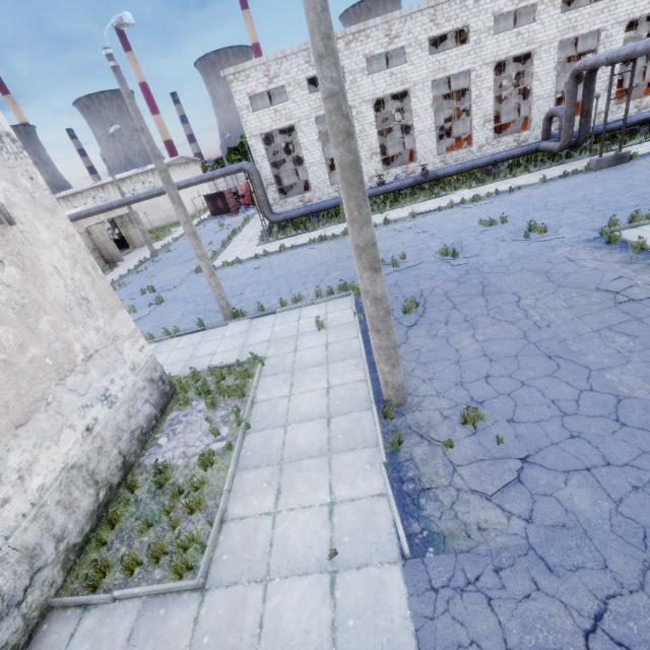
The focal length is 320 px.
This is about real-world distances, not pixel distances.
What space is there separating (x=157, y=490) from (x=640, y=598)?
771cm

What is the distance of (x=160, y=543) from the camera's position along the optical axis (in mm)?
5730

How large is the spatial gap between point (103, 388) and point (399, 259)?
1155cm

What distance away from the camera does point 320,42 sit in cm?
407

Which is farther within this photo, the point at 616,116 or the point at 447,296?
the point at 616,116

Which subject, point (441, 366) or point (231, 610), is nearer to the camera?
point (231, 610)

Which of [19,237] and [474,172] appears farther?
[474,172]

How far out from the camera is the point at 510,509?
15.7 feet

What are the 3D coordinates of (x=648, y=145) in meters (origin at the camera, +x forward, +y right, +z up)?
(19.64, 19.55, 10.83)

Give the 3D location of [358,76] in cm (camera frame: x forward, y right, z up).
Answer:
(2403, 244, 1836)

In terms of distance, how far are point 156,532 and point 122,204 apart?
25202 millimetres

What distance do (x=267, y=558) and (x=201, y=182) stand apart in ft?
80.1

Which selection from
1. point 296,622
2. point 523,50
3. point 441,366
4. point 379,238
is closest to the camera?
point 296,622

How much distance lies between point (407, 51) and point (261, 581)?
3068cm

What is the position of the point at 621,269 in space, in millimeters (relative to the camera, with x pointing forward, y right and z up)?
(9281, 8455, 1581)

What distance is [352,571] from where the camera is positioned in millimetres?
4625

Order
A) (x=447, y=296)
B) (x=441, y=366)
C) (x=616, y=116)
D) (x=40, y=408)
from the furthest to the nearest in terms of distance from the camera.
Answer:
(x=616, y=116) > (x=447, y=296) > (x=441, y=366) > (x=40, y=408)

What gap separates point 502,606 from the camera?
3910mm

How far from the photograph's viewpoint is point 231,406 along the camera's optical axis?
849 cm

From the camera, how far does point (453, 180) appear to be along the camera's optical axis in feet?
77.8

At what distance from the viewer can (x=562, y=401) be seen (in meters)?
6.10

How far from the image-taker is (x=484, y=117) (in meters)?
25.4

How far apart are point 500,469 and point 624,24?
34.3 meters
